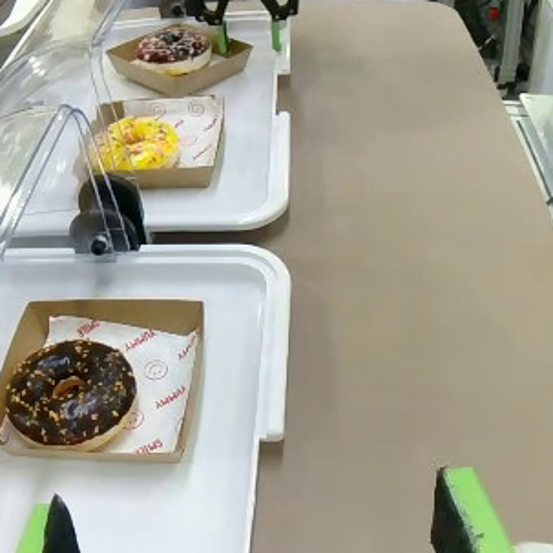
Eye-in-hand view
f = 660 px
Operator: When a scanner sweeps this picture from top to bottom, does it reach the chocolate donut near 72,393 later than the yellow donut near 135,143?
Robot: Yes
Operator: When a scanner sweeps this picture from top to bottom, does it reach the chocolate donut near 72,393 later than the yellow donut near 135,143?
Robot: Yes
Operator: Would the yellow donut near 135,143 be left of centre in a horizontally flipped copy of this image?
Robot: No
